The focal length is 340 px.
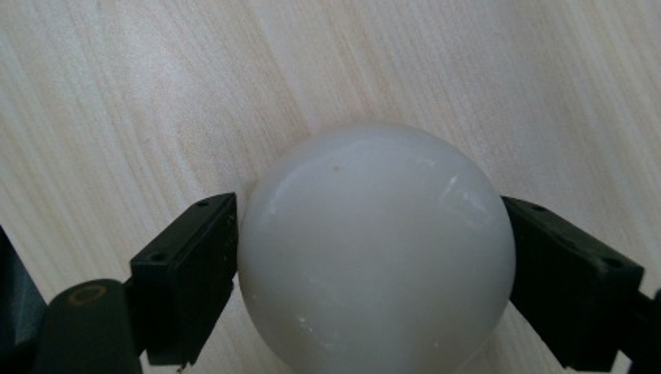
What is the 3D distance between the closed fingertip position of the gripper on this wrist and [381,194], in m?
0.048

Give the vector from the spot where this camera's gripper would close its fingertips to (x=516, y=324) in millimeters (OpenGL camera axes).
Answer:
(55, -41, -2)

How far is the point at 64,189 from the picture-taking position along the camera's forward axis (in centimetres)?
11.0

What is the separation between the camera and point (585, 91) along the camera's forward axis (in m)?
0.105

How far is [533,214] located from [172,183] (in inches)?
4.10

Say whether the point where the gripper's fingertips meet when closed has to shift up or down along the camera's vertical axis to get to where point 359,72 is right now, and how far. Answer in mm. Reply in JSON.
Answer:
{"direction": "up", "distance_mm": 42}

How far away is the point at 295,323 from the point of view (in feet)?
0.220

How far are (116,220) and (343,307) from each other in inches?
3.44

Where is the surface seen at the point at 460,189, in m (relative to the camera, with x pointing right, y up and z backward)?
(0.025, -0.001, -0.066)

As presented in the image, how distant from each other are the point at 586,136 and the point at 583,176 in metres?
0.013

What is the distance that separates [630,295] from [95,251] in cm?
14.3

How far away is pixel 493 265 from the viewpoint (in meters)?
0.068

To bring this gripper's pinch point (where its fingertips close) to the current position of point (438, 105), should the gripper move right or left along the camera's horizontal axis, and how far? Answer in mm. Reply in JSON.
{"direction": "right", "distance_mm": 25}

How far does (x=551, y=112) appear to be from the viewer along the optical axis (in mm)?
106

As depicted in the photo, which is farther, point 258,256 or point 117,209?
point 117,209

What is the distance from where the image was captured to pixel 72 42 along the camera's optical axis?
10.5 centimetres

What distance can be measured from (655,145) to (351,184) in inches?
4.28

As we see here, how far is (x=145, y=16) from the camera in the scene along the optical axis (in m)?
0.104

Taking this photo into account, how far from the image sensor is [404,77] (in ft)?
0.345

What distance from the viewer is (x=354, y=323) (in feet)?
0.215

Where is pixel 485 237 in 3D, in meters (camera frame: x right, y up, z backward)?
(0.031, -0.010, -0.067)

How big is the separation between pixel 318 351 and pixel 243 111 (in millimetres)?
74

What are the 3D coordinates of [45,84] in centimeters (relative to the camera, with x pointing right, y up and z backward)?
(-9.0, 3.2, -10.6)

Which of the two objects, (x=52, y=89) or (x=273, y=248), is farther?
(x=52, y=89)
